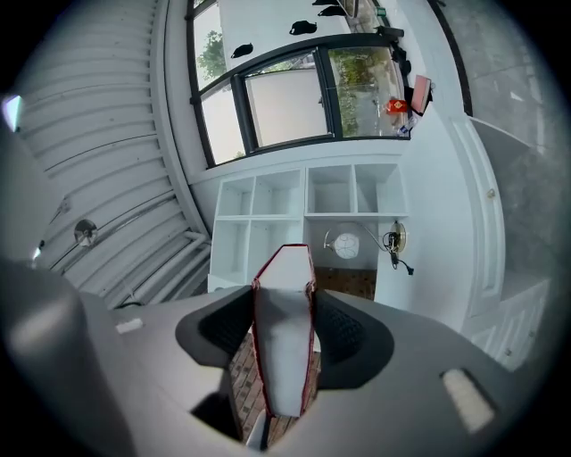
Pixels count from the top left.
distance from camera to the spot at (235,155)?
Somewhere near 1447 mm.
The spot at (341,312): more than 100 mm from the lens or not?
no
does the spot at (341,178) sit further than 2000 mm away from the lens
no
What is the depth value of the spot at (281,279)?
The depth is 100 mm.
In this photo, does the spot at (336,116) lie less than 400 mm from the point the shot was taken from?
no
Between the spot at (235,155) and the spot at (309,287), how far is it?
~1722 mm
